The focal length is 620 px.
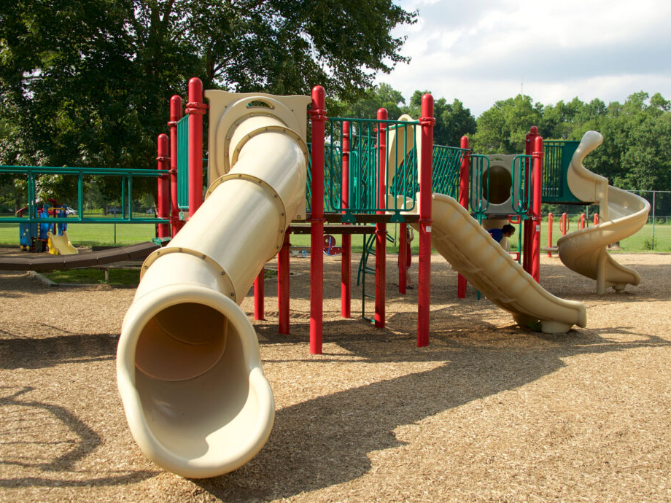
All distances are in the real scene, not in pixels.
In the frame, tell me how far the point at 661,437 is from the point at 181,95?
12.7 m

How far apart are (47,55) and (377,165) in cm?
1007

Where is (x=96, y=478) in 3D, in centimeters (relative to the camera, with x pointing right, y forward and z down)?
(-148, 389, 141)

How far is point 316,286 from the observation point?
7.21 metres

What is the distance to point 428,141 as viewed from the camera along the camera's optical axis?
7.71 m

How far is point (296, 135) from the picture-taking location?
6.73 metres

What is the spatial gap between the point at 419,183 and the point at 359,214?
0.87 meters

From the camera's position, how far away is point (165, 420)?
13.1 feet

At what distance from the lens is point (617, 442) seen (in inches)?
176

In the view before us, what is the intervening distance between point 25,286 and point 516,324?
423 inches

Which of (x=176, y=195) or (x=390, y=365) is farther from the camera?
(x=176, y=195)

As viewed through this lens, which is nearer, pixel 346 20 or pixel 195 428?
pixel 195 428

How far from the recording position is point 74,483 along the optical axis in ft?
12.5

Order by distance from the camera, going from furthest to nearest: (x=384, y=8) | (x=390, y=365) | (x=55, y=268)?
(x=384, y=8)
(x=55, y=268)
(x=390, y=365)

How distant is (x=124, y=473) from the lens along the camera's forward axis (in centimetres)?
397

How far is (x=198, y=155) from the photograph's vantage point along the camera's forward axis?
7132mm

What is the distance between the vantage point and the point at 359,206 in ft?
25.9

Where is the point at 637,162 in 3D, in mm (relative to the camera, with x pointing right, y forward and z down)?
(30232, 60455, -8864)

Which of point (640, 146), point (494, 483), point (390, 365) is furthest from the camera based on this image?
point (640, 146)

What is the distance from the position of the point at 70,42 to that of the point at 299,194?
10.6m

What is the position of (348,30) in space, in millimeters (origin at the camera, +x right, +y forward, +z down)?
(315, 15020, -5374)

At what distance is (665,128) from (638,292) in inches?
2222

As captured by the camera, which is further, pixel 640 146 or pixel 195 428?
pixel 640 146
